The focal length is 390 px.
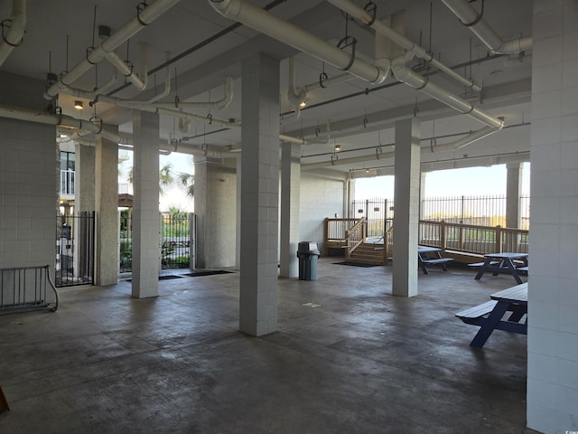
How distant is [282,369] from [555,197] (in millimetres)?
3004

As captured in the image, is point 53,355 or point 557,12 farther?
point 53,355

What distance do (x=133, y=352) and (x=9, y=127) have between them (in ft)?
16.9

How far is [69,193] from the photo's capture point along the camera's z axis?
781 inches

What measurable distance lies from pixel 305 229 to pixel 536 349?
14.5 meters

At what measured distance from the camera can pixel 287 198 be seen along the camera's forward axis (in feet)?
36.4

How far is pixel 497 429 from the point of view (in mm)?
2965

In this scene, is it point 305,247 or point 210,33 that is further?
point 305,247

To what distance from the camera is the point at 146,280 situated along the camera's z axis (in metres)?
7.92

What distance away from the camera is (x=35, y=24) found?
520 centimetres

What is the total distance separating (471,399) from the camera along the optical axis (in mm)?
3477

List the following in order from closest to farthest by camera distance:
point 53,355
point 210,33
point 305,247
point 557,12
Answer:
point 557,12 → point 53,355 → point 210,33 → point 305,247

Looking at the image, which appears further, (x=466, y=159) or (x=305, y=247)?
(x=466, y=159)

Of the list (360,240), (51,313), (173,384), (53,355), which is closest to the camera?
(173,384)

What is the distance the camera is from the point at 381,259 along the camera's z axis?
48.1ft

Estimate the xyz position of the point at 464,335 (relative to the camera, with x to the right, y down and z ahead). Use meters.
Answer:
(2.49, 1.69, 5.47)

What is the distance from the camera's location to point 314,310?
22.7 ft

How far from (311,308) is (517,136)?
829 centimetres

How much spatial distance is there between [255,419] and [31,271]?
20.2 ft

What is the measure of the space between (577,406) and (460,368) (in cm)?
150

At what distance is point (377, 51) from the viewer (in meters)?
4.68

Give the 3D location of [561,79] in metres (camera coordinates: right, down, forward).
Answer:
(2.04, -1.03, 2.89)

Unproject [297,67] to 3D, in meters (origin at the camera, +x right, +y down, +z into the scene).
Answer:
(0.14, -2.51, 6.46)
